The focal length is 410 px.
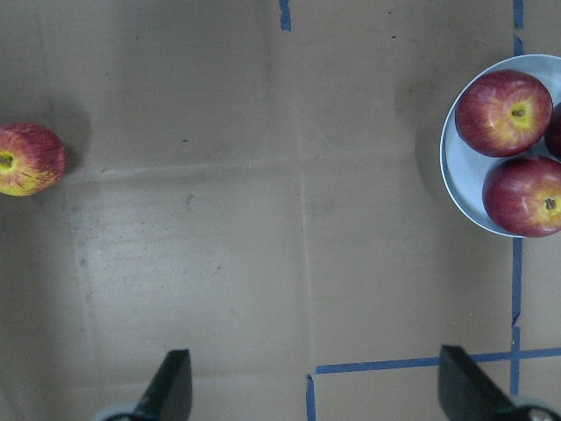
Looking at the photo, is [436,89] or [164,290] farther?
[164,290]

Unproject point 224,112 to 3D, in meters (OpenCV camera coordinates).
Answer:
(-0.059, -0.100, 0.419)

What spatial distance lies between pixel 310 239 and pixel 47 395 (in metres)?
0.35

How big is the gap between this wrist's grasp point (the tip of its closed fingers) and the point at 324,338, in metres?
0.31

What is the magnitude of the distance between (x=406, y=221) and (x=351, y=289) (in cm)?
9.5

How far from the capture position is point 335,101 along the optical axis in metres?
0.42

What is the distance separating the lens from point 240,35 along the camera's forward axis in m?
0.41

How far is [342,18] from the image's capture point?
0.41m

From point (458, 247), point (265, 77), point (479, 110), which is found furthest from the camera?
point (458, 247)

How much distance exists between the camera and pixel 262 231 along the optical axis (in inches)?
17.22

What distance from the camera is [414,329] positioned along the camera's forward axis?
454mm

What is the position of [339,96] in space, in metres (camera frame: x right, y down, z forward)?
(0.059, -0.116, 0.417)

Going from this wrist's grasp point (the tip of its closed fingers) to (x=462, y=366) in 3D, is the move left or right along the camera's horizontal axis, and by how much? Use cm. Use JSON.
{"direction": "right", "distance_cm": 4.5}

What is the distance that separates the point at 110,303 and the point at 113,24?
11.46 inches

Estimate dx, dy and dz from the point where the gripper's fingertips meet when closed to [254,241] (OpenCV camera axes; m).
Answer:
(-0.042, -0.024, 0.279)

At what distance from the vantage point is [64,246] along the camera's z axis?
0.44 m

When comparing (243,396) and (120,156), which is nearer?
(120,156)

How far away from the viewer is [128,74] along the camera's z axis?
41.3 centimetres

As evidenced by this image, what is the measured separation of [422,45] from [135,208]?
0.34m

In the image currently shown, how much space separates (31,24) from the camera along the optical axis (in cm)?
40.5

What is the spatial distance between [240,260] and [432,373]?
25.3 centimetres

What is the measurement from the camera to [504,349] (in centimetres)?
45.8

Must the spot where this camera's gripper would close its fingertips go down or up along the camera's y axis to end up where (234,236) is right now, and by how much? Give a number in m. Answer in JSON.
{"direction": "up", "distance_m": 0.030}

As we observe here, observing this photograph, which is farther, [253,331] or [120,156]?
[253,331]

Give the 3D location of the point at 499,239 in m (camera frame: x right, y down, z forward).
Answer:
(0.234, 0.031, 0.439)

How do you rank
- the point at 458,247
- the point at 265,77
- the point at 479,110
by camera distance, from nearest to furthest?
the point at 479,110 < the point at 265,77 < the point at 458,247

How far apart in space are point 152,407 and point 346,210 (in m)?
0.34
